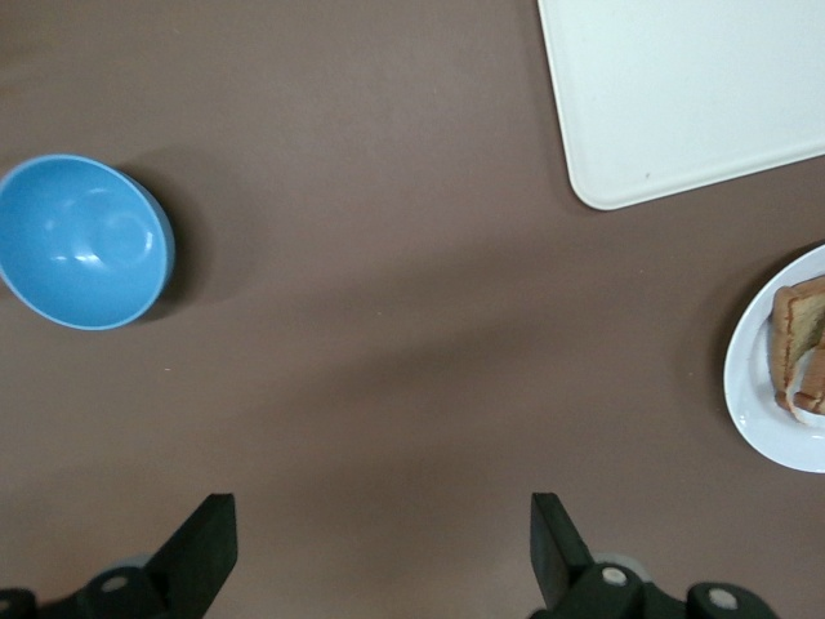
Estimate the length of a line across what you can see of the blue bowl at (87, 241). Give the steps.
Physical size ≈ 13.3 cm
Opposite edges: (87, 159), (87, 329)
Apparent size = 329 − 159 = 170 px
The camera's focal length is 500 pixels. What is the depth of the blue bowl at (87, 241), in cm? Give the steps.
Distance = focal length × physical size / apparent size = 500 × 13.3 / 170 = 39.1 cm
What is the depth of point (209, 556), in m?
0.131
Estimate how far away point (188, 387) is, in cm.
46.5
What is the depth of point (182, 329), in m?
0.451
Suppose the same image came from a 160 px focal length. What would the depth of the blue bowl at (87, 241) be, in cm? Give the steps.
Distance = focal length × physical size / apparent size = 160 × 13.3 / 170 = 12.5 cm
